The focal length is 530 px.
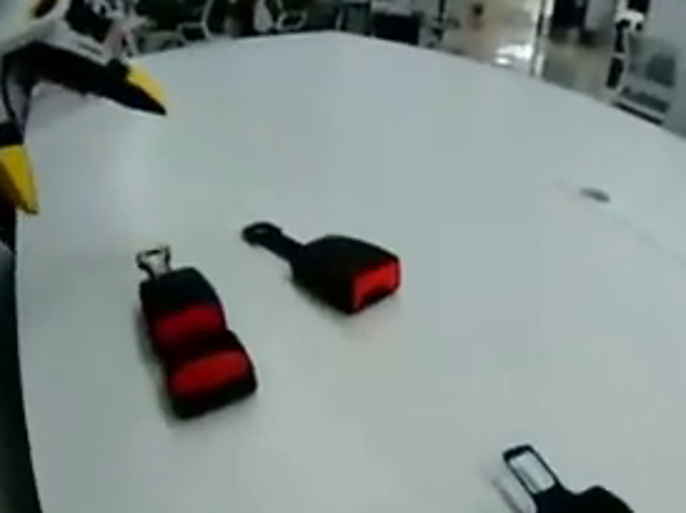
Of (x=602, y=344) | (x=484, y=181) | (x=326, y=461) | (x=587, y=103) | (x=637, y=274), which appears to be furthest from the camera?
(x=587, y=103)

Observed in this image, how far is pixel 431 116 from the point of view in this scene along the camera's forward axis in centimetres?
84.1

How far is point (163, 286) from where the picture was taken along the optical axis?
34.1 cm

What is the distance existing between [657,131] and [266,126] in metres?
0.829

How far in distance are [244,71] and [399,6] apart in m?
4.769

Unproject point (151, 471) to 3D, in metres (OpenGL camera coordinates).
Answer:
(-0.101, -0.106, -0.244)

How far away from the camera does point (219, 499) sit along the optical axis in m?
0.231

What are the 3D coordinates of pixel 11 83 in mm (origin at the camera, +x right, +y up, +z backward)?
(-231, 136, -309)

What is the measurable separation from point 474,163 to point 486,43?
5.261 m

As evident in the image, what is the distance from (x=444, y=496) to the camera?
0.234 meters

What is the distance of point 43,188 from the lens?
600mm

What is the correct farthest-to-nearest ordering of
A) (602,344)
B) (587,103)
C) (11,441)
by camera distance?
1. (587,103)
2. (602,344)
3. (11,441)

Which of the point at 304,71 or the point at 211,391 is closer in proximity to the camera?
the point at 211,391

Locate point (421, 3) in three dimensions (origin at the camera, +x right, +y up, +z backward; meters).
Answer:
(0.775, 2.788, -5.249)

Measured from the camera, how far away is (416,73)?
47.00 inches

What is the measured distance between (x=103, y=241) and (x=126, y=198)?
98 millimetres

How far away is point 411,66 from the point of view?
1.292m

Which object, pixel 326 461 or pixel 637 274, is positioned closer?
pixel 326 461

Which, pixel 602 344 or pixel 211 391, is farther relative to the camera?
pixel 602 344

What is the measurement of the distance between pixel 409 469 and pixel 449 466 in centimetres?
2.1

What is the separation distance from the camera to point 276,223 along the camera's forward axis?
1.580 feet

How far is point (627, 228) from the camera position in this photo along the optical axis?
1.698 feet

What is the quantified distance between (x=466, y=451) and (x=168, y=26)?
18.632ft
